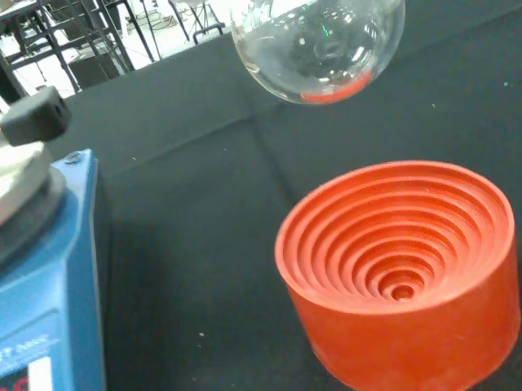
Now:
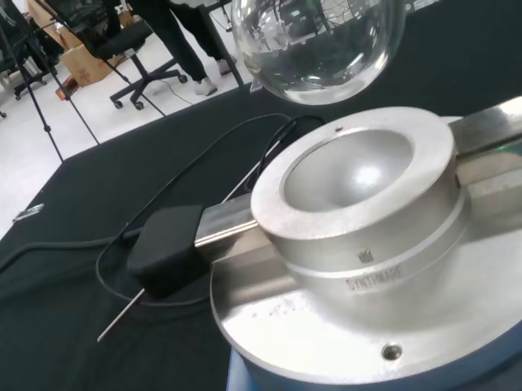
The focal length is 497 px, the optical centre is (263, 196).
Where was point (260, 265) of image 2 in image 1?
out of view
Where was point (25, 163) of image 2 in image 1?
out of view
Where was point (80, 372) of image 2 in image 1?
out of view
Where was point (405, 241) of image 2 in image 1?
out of view
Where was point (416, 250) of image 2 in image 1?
out of view
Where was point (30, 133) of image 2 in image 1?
out of view
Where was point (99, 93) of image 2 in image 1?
out of view
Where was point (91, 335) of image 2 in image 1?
out of view
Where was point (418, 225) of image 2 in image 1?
out of view
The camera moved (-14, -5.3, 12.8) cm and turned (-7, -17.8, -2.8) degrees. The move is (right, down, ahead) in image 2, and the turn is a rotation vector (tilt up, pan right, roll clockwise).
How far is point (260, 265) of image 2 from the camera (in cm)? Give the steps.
Match in image 1: out of view, so can't triangulate
Depth: about 20.3 cm
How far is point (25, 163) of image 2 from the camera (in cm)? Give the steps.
Match in image 1: out of view, so can't triangulate
Depth: about 392.2 cm
